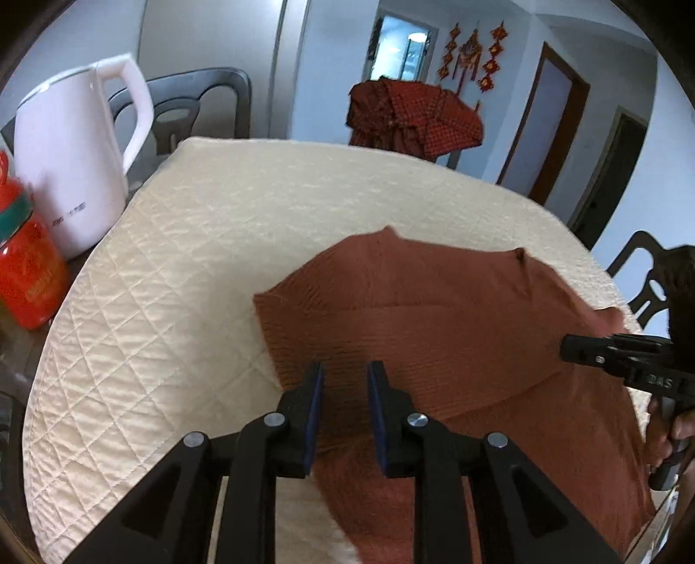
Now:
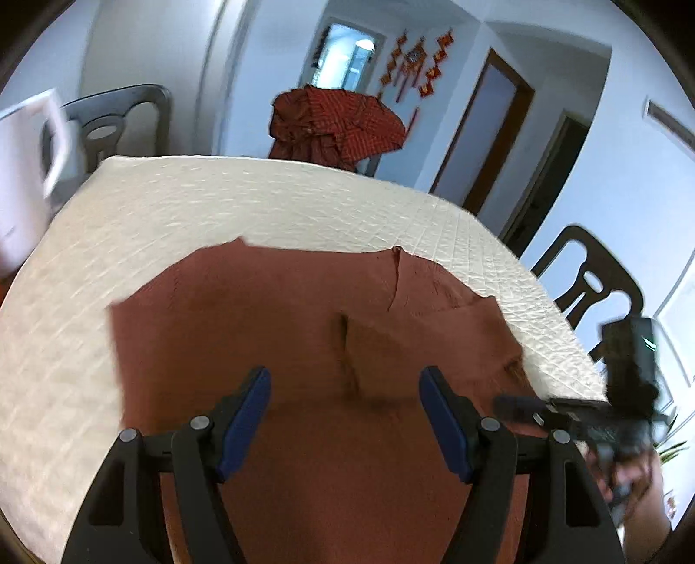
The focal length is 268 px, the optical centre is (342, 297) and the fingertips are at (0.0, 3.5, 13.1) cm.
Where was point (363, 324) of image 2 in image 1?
[511, 325]
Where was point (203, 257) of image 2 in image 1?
[357, 245]
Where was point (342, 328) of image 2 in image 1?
[497, 329]
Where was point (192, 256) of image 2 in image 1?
[344, 242]
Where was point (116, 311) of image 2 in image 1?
[262, 298]
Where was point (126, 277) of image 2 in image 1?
[257, 263]
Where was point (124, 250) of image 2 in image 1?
[242, 233]
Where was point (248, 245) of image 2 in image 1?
[399, 236]
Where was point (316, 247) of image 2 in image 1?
[453, 243]
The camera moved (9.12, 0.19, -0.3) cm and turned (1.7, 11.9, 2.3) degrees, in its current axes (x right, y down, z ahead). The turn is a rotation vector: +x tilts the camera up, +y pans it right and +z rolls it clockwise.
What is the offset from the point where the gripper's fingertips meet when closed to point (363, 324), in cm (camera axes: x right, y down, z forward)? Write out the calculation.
In image 1: (511, 325)
Lens distortion: too large to triangulate
Depth ≈ 22.4 cm
Right of the camera = (x - centre x) × depth / focal length = (363 - 342) × 22.4 / 268 = 1.8 cm
Down from the camera = (y - centre y) × depth / focal length = (324 - 297) × 22.4 / 268 = 2.3 cm
From the fingertips = (right, down, depth) - fingertips = (1.8, 2.3, 22.4) - (0.0, 3.5, 13.1) = (1.8, -1.2, 9.3) cm
Between the fingers? no
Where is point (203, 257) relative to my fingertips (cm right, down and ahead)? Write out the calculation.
In image 1: (357, 245)
Lens distortion: too large to triangulate
Depth ≈ 21.3 cm
Right of the camera ≈ -12.4 cm
Down from the camera ≈ -3.6 cm
From the fingertips = (right, down, depth) - fingertips = (-12.4, -3.6, 21.3) - (0.0, 3.5, 13.1) = (-12.4, -7.1, 8.2) cm
Between the fingers? no
